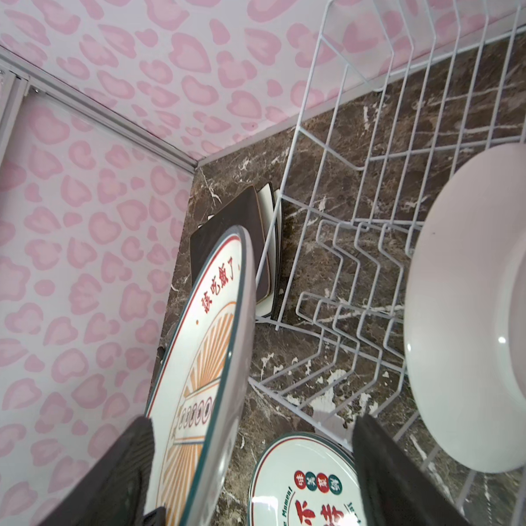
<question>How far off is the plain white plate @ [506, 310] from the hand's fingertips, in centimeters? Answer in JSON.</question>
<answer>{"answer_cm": 14.9}</answer>
